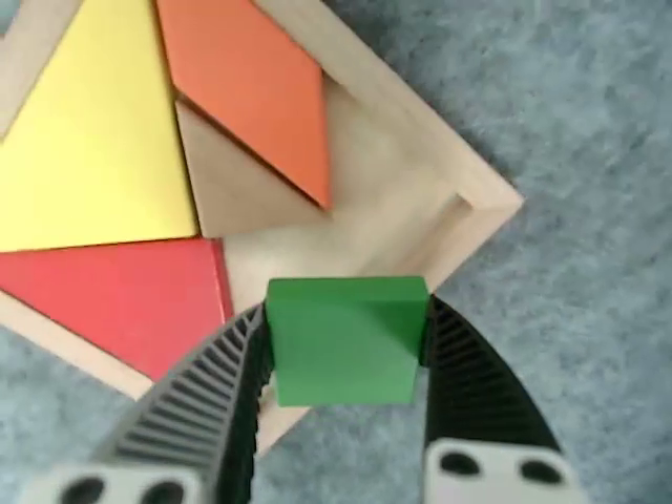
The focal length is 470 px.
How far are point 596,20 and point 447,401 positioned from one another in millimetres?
90

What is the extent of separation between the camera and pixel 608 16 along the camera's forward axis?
106mm

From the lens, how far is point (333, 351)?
0.120 metres

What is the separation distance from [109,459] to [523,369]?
12.6 cm

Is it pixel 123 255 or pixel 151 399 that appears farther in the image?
pixel 123 255

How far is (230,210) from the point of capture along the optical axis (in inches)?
5.04

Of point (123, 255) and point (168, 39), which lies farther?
point (123, 255)

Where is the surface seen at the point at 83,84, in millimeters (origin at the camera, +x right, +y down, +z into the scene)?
(-60, -41, 113)

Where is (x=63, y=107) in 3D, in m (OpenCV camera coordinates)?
(-0.066, -0.036, 0.116)

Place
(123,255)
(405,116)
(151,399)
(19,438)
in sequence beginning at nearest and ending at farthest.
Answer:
(151,399) → (405,116) → (123,255) → (19,438)

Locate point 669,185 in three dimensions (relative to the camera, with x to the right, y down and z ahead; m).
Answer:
(0.087, -0.018, 0.123)

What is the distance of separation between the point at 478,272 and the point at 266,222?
63 millimetres

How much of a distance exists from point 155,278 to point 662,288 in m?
0.148

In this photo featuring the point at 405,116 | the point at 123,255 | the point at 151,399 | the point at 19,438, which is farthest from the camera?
the point at 19,438

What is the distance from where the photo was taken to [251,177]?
0.409 ft

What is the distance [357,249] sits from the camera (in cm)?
13.9

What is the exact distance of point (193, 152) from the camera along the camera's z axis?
0.120m

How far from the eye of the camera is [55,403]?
0.172 meters

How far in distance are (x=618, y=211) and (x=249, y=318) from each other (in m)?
0.101

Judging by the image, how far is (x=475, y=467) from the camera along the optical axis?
7.5 centimetres

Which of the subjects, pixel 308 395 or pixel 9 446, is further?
pixel 9 446

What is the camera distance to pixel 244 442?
0.299 ft

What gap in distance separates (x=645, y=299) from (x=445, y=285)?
5.9 cm
